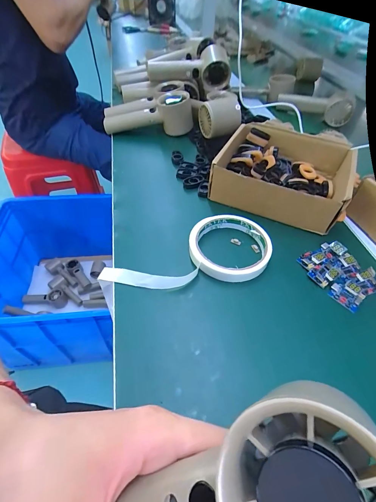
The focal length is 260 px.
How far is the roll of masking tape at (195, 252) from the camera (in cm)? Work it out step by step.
Edge pixels: (101, 271), (272, 252)
Actual size ≈ 19.4 cm
Size in pixels = √((272 − 101)² + (271 − 252)²) = 172 px
Distance from the camera = focal length × actual size ÷ size in pixels = 260 × 19.4 ÷ 172 = 29.3 cm
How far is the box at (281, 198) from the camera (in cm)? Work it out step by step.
Edge pixels: (215, 156), (352, 195)
Actual size ≈ 20.2 cm
Size in pixels = √((352 − 215)² + (195 − 156)²) = 142 px
Distance from the camera = focal length × actual size ÷ size in pixels = 260 × 20.2 ÷ 142 = 37.0 cm
